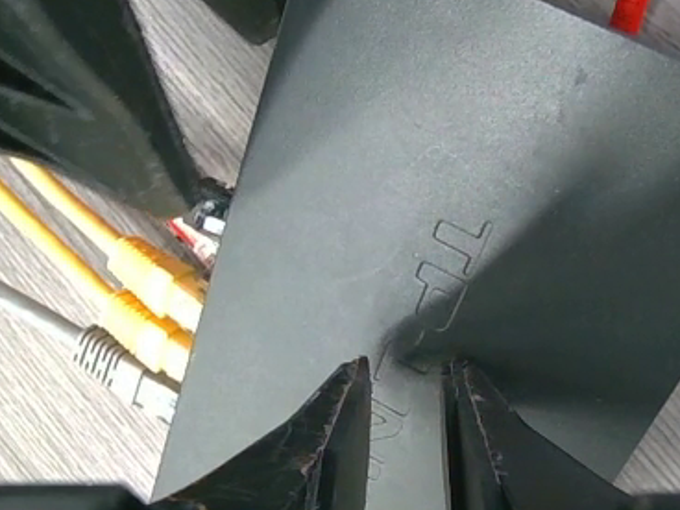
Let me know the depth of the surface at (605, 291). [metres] About 0.131 m.
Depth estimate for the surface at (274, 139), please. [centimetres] About 15.1 cm.
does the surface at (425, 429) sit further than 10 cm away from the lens Yes.
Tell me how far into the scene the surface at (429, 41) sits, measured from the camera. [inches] About 5.2 in.
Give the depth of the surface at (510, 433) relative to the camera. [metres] About 0.102 m.
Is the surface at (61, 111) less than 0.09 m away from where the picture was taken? No.
